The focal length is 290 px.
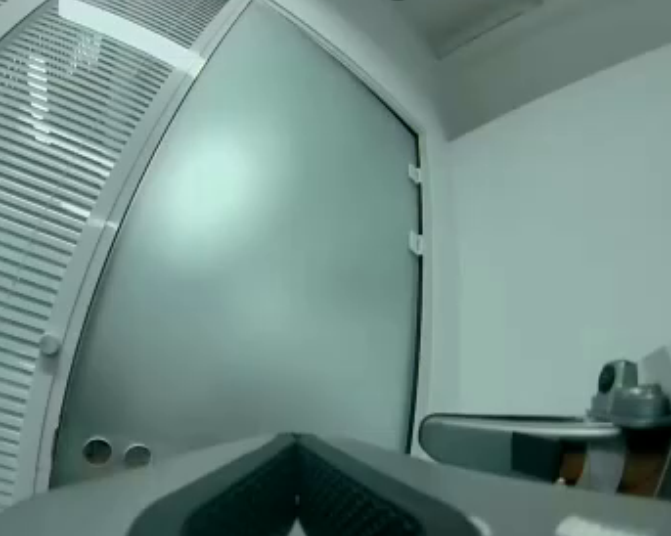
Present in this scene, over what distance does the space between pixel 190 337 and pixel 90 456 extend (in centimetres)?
25.6

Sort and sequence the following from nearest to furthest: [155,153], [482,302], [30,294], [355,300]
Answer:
[30,294], [155,153], [355,300], [482,302]

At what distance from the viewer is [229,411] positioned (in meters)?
0.474

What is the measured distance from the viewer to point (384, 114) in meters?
1.053

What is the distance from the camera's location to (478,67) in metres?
1.514

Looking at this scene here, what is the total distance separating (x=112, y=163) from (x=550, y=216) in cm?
124.2

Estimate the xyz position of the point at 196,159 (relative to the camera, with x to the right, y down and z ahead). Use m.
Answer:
(-0.270, -0.221, 0.533)

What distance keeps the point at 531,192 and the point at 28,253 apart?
1412 millimetres

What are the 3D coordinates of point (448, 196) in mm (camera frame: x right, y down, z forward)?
(461, -292, 1170)

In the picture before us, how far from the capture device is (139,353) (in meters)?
0.397

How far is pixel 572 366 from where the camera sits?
2.319ft

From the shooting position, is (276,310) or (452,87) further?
(452,87)

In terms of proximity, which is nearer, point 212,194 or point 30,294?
point 30,294

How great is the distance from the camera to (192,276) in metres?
0.486

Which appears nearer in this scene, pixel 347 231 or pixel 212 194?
pixel 212 194

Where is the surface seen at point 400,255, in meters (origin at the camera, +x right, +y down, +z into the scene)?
(0.198, -0.040, 0.906)

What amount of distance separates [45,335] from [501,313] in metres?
1.162

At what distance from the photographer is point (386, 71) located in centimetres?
113.5

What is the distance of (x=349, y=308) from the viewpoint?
721mm

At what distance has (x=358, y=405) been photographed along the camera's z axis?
2.221 ft

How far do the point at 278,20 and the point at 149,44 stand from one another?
1.603 ft

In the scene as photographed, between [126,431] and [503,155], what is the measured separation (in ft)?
5.002

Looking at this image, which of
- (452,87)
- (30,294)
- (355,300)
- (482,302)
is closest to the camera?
(30,294)
